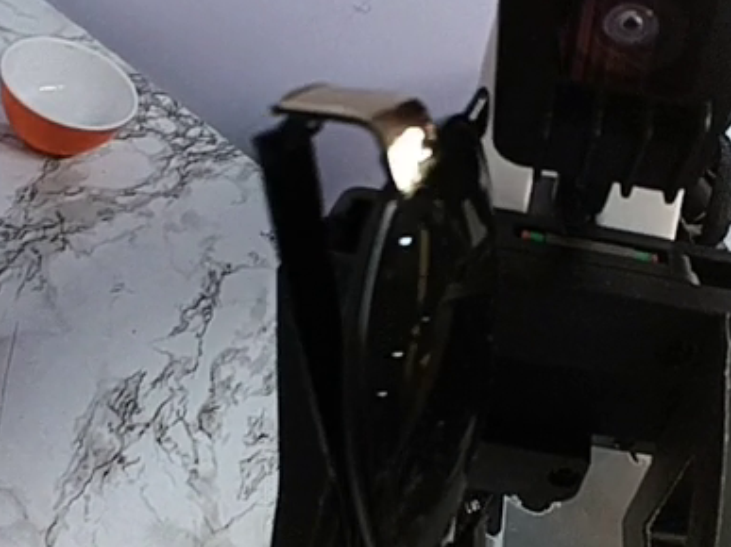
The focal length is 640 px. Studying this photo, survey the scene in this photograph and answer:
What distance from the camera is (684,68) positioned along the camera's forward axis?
0.251 feet

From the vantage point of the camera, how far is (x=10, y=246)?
1.253ft

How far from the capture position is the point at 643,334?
115 mm

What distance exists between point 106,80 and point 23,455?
0.321 meters

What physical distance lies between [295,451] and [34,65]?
0.479 m

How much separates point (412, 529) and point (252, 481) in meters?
0.317

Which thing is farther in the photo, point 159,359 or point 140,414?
point 159,359

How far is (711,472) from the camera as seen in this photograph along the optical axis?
95 mm

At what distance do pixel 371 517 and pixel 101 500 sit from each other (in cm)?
28.4

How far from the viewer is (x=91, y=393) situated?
355 mm

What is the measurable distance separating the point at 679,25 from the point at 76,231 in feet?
1.429

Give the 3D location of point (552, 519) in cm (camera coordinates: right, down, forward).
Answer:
(17.0, 22.7, 54.0)

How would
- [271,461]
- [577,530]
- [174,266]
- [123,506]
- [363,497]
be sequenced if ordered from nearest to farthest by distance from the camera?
[363,497]
[123,506]
[271,461]
[174,266]
[577,530]

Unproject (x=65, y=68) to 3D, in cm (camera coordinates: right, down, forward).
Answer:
(-25.2, -16.9, 47.6)

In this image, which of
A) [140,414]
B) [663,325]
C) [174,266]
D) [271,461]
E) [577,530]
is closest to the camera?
[663,325]

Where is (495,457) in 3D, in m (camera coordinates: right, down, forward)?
(0.030, 0.043, 0.143)

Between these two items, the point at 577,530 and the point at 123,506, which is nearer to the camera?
the point at 123,506

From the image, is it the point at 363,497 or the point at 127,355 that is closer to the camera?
the point at 363,497

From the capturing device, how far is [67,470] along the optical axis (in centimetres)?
31.3

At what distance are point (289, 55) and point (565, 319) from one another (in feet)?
1.932

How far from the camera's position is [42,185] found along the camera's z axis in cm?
43.4

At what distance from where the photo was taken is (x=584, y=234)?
0.136 meters

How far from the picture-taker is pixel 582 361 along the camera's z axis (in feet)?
0.399
